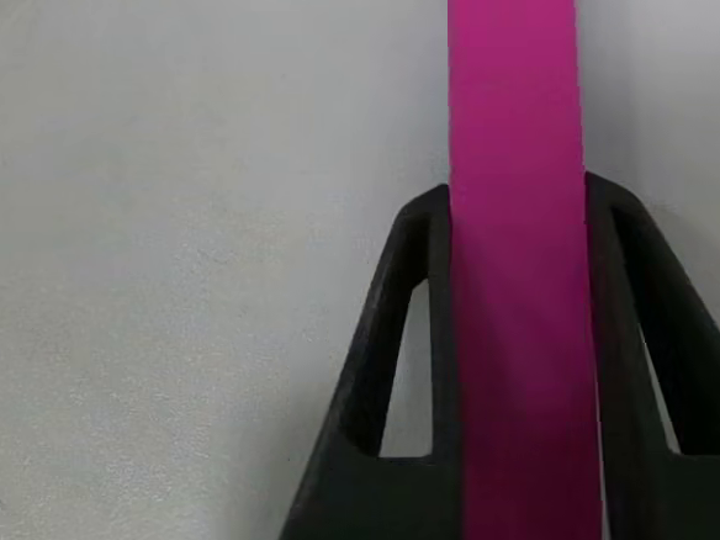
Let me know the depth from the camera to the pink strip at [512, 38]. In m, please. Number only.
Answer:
0.121
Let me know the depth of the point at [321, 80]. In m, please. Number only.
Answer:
0.135
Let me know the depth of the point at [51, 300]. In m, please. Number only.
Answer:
0.132
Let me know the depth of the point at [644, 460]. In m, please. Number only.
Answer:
0.082
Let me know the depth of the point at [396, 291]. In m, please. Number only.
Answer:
0.111
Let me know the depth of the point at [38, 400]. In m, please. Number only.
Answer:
0.129
